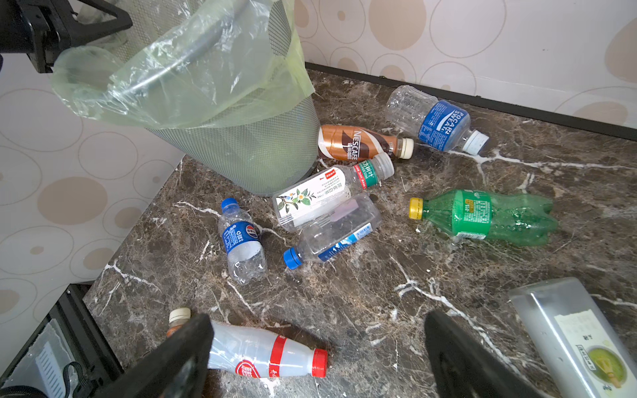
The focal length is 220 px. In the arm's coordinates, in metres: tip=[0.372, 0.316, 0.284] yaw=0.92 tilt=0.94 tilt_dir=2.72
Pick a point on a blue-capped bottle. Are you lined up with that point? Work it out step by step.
Blue-capped bottle: pixel (237, 231)
Where the gripper would land if it went straight down: (370, 313)
Offset right in the picture ≈ -0.205 m
Offset up in the picture ≈ 0.117 m
Picture right, in the arm's axes = (cos(yaw), sin(yaw)) = (cos(0.92), sin(0.92)) = (0.606, 0.796)
Picture up, in the arm's axes = (-sin(yaw), cos(yaw)) = (-0.796, 0.606)
Move = offset right × picture right + offset up × picture up = -0.205 × (0.606, 0.796) + 0.117 × (-0.796, 0.606) = (-0.217, -0.092) m
Target = tip + move = (0.372, 0.316) + (-0.217, -0.092) = (0.155, 0.224) m
Length of the move = √((-0.217)² + (-0.092)²) = 0.236 m
Lined up (within 0.02 m)? 0.236 ≥ 0.02, so no
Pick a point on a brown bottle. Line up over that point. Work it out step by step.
Brown bottle: pixel (346, 143)
Where the gripper would land if it went straight down: (370, 313)
Offset right in the picture ≈ -0.012 m
Offset up in the picture ≈ 0.245 m
Picture right, in the arm's axes = (cos(yaw), sin(yaw)) = (cos(0.92), sin(0.92)) = (0.606, 0.796)
Picture up, in the arm's axes = (-sin(yaw), cos(yaw)) = (-0.796, 0.606)
Move = offset right × picture right + offset up × picture up = -0.012 × (0.606, 0.796) + 0.245 × (-0.796, 0.606) = (-0.202, 0.139) m
Target = tip + move = (0.372, 0.316) + (-0.202, 0.139) = (0.170, 0.455) m
Length of the move = √((-0.202)² + 0.139²) = 0.245 m
Lined up before the move (within 0.02 m)? 0.245 ≥ 0.02, so no
